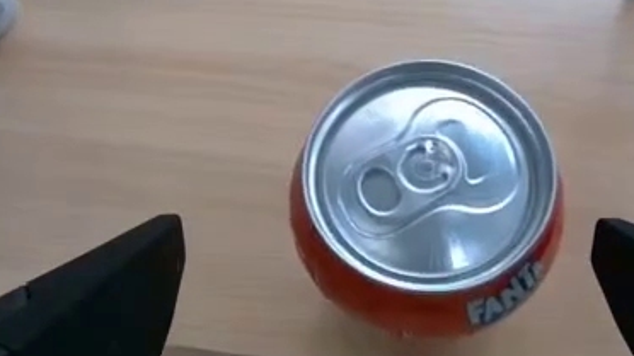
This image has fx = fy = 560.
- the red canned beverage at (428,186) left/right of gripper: right
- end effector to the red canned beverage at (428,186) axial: 2 in
